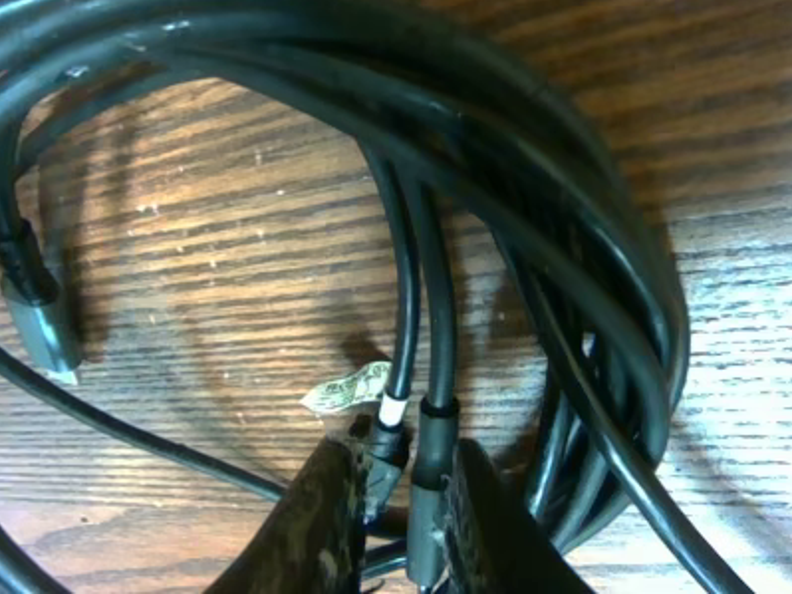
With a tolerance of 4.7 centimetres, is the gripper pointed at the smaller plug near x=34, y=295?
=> No
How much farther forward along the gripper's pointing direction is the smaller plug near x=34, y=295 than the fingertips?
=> Around 3.4 centimetres forward.
